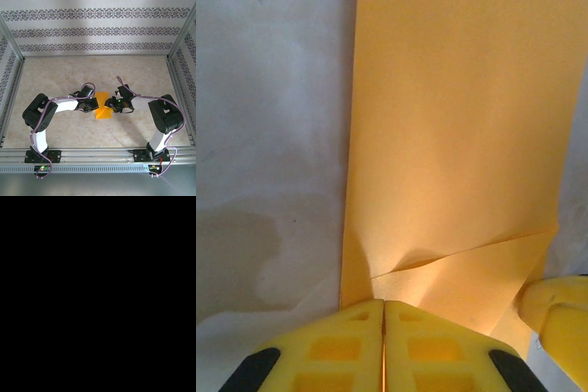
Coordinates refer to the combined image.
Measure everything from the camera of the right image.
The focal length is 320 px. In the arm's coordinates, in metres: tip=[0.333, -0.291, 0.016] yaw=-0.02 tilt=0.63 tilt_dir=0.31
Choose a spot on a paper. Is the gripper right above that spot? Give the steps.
Paper: at (469, 147)
Going straight down, the gripper lands at: (381, 313)
Gap right in the picture ~ 0.030 m
Gap up in the picture ~ 0.048 m
Picture right, in the arm's axes = (cos(yaw), sin(yaw)) = (cos(-0.02), sin(-0.02)) = (1.000, -0.020)
Picture up, in the arm's axes = (-sin(yaw), cos(yaw)) = (0.020, 1.000)
Move = gap right * picture right + gap up * picture up = 0.030 * (1.000, -0.020) + 0.048 * (0.020, 1.000) = (0.031, 0.047) m
Goal = tip + move = (0.333, -0.291) + (0.031, 0.047) = (0.364, -0.244) m
Length of the move = sqrt(0.031**2 + 0.047**2) = 0.056 m
Lined up (within 0.02 m)? 0.056 >= 0.02, so no
